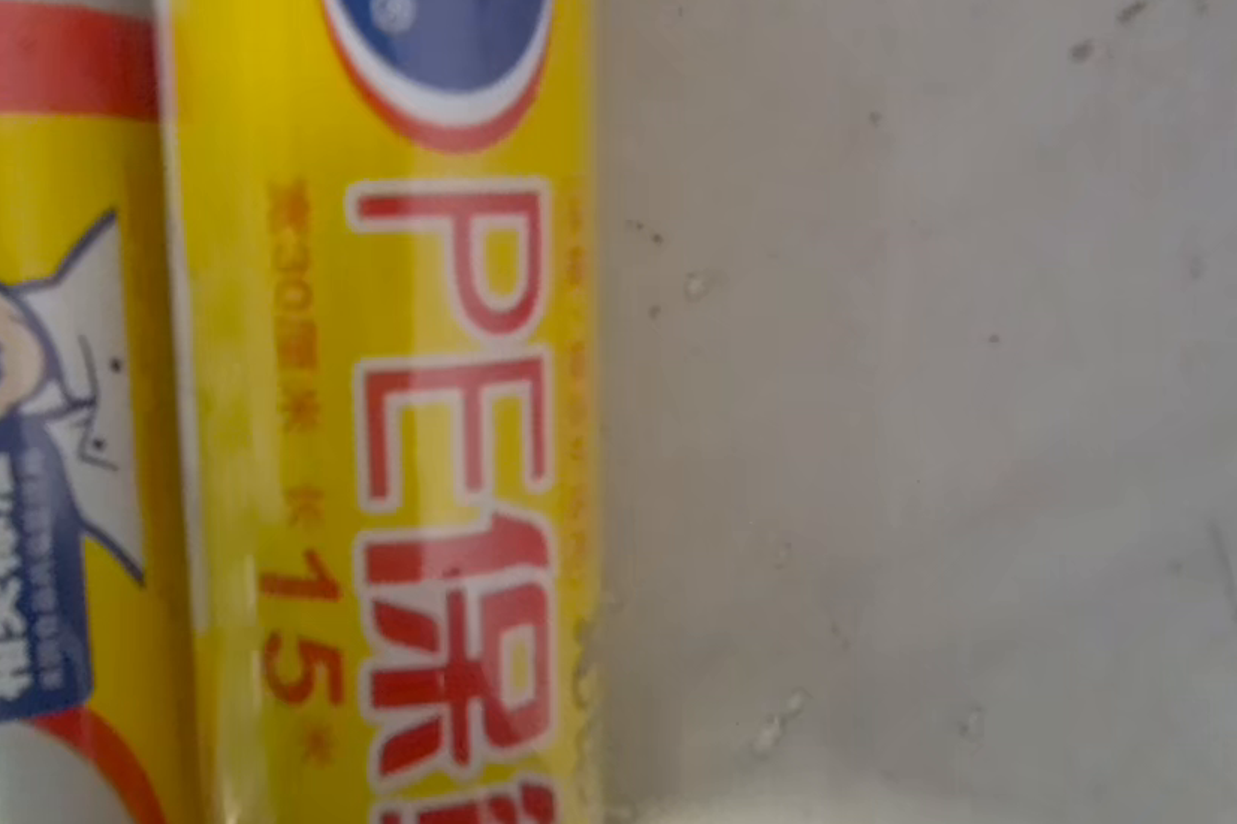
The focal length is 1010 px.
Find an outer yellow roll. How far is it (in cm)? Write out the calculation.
Pixel: (409, 281)
Opposite edges: (181, 401), (592, 396)
Apparent size = √((592 - 181)² + (401 - 396)²) = 411 px
True size ≈ 3.4 cm
Distance from the camera = focal length × true size / apparent size = 1010 × 3.4 / 411 = 8.4 cm
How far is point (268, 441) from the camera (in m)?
0.079
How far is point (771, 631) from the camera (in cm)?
11.4
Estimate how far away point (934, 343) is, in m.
0.106
